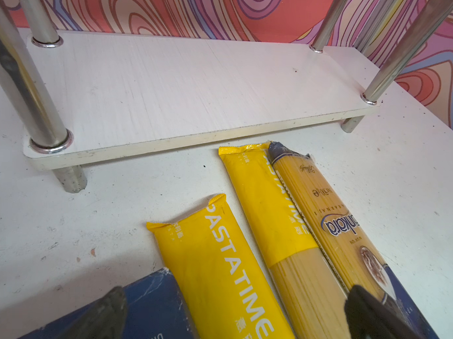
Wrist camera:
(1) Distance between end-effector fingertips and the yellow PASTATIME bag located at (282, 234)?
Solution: roughly 0.153 m
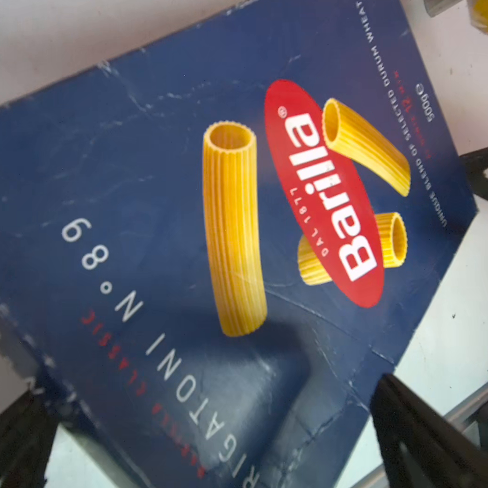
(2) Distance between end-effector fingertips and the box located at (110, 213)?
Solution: roughly 0.060 m
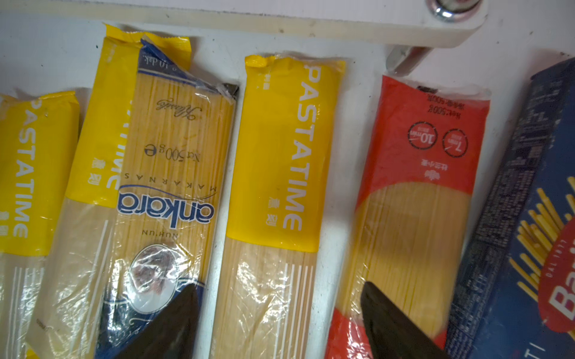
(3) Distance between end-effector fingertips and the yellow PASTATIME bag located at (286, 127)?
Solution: roughly 0.117 m
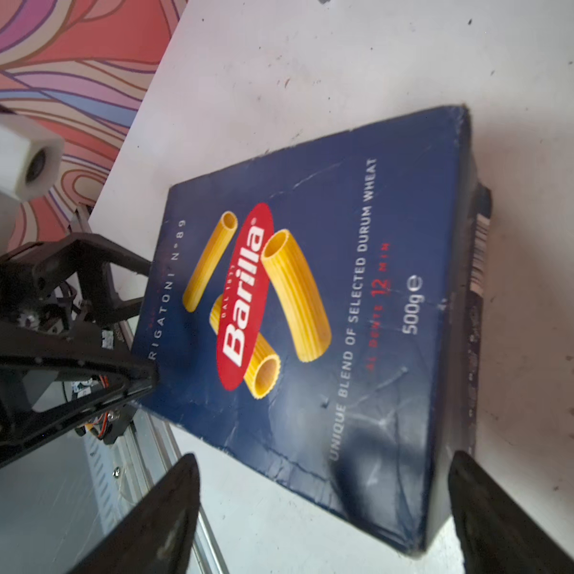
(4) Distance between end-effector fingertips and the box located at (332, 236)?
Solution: roughly 0.079 m
